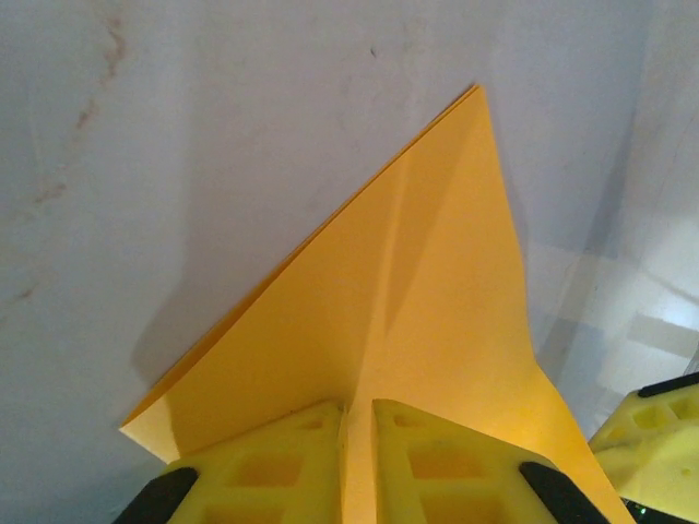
Could you tell me how far apart the spot at [279, 404] and the spot at [526, 266] really are?
[A] 18.9 cm
[B] 9.7 cm
Answer: [B]
Distance of the spot at [321, 428] from the lens?
[A] 3.6 cm
[B] 7.6 cm
Answer: [B]
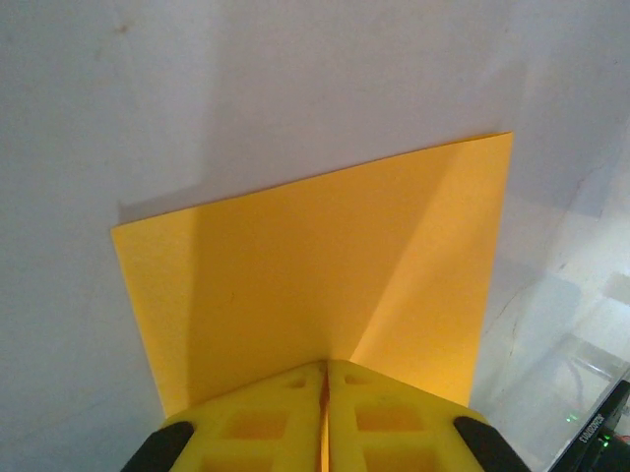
Could you tell me how far apart the spot at [321, 267] and the spot at [603, 137] really are?
[A] 14.3 cm
[B] 7.6 cm
Answer: [A]
Distance of the spot at [562, 441] from the lens?
[A] 33.6 cm
[B] 16.5 cm
Answer: [A]
